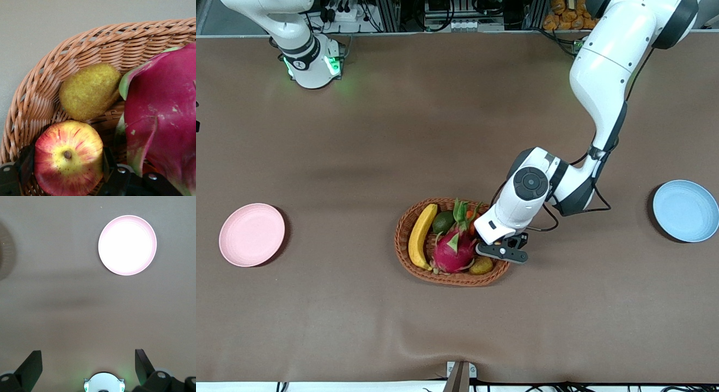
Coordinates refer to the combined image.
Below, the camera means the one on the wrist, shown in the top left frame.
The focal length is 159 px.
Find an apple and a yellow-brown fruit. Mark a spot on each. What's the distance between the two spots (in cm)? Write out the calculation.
Apple: pixel (69, 171), depth ≈ 13.4 cm
Yellow-brown fruit: pixel (87, 90), depth ≈ 14.5 cm
Difference across the image ≈ 7.1 cm
Depth difference = 14.5 - 13.4 = 1.1 cm
Straight-line distance = √(difference across the image² + depth difference²) = √(7.1² + 1.1²) = 7.2 cm
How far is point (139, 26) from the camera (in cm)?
15.3
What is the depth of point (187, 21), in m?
0.157
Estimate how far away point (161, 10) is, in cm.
22.2
